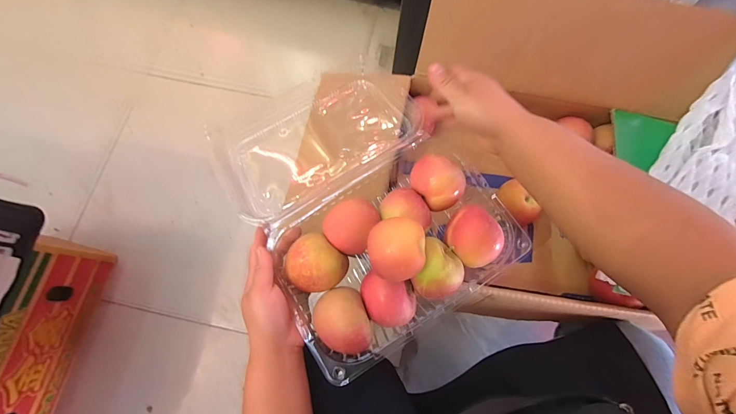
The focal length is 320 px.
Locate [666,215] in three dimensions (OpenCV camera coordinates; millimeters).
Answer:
(231, 7, 251)

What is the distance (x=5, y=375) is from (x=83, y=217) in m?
0.336

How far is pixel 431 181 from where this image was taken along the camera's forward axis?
0.368 meters

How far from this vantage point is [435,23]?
441mm

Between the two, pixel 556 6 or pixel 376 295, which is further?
pixel 556 6

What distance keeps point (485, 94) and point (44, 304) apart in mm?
795

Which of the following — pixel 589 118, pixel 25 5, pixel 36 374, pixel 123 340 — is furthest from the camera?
pixel 25 5

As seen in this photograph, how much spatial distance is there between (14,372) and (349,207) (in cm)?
66.6

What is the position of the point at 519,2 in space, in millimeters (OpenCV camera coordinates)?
(199, -269, 427)

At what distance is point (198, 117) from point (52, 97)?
12.93 inches

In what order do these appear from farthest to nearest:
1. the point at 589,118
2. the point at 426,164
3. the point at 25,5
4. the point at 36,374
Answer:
the point at 25,5, the point at 36,374, the point at 589,118, the point at 426,164

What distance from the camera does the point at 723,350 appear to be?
0.695 ft

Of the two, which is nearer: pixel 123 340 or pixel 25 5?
pixel 123 340

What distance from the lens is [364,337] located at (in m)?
0.342

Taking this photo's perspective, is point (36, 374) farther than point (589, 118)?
Yes

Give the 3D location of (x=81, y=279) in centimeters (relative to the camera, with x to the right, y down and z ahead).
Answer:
(-57.4, 14.5, 63.9)

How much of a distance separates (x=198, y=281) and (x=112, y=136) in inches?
16.59

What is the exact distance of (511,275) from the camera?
19.44 inches

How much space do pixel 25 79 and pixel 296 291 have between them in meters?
0.908

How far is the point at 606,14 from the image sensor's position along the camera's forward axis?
441mm

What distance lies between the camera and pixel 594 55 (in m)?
0.474

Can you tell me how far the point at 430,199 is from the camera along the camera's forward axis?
0.376 m

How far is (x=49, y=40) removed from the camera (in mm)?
789
